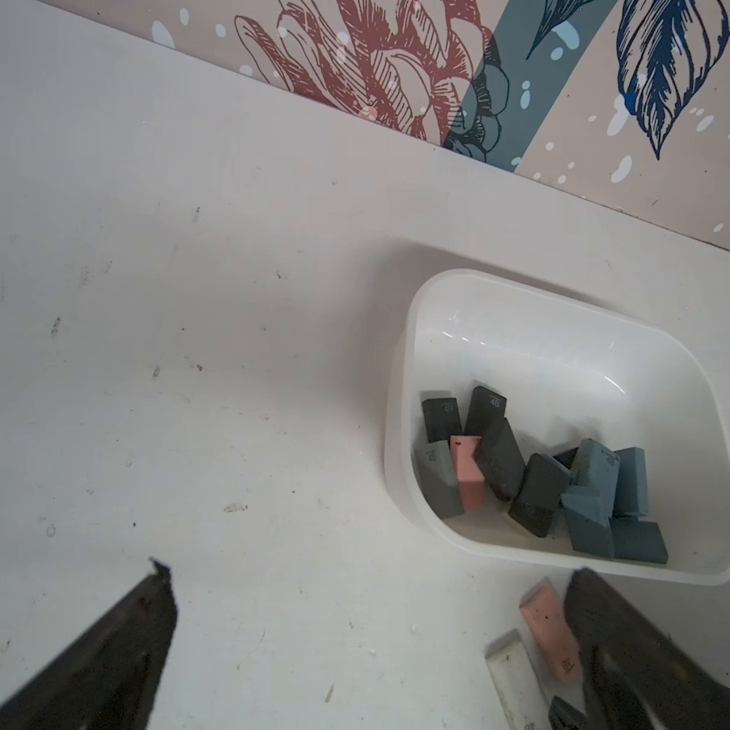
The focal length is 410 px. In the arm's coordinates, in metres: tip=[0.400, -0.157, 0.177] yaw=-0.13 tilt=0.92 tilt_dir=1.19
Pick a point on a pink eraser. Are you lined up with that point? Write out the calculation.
Pink eraser: at (549, 633)
Spot straight below the gripper: (278, 565)
Offset right in the image ≈ 0.172 m
Offset up in the image ≈ -0.038 m
Image right, in the arm's axes = (cos(yaw), sin(yaw)) = (cos(-0.13), sin(-0.13)) = (0.992, -0.130)
Image up, in the arm's axes = (-sin(yaw), cos(yaw)) = (0.130, 0.992)
Move = offset right * image right + offset up * image up = 0.172 * (0.992, -0.130) + (-0.038) * (0.130, 0.992) = (0.166, -0.060) m
Target = tip + move = (0.400, -0.157) + (0.166, -0.060) = (0.566, -0.217) m
Distance to move = sqrt(0.166^2 + (-0.060)^2) = 0.177 m
Lined up (within 0.02 m)? 0.177 >= 0.02, so no
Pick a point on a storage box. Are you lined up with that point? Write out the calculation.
Storage box: at (541, 294)
Spot straight below the gripper: (278, 565)
Offset right in the image ≈ 0.160 m
Offset up in the image ≈ 0.160 m
Image right, in the arm's axes = (cos(yaw), sin(yaw)) = (cos(-0.13), sin(-0.13)) = (0.992, -0.130)
Image up, in the arm's axes = (-sin(yaw), cos(yaw)) = (0.130, 0.992)
Move = offset right * image right + offset up * image up = 0.160 * (0.992, -0.130) + 0.160 * (0.130, 0.992) = (0.180, 0.138) m
Target = tip + move = (0.400, -0.157) + (0.180, 0.138) = (0.580, -0.019) m
Distance to move = sqrt(0.180^2 + 0.138^2) = 0.227 m
Lined up (within 0.02 m)? 0.227 >= 0.02, so no
